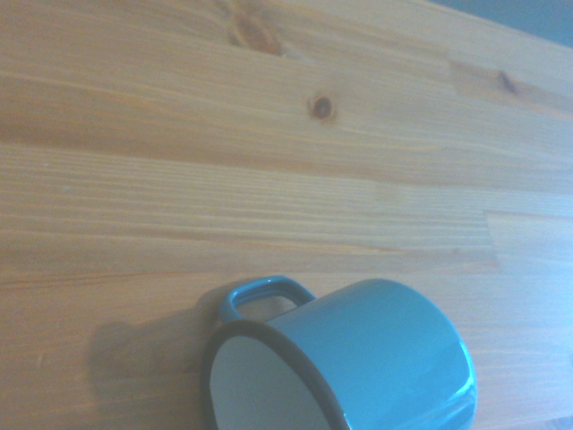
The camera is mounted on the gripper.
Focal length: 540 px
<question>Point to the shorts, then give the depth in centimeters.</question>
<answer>The camera can't see the shorts from here.</answer>
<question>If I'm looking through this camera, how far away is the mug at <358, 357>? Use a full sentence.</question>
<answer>Judging by eye, the mug at <358, 357> is 19.0 centimeters from the camera.</answer>
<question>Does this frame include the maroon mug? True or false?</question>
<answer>False.</answer>
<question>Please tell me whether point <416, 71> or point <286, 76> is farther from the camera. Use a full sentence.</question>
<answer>Ranking point <416, 71> and point <286, 76> by depth, the farther comes out as point <416, 71>.</answer>
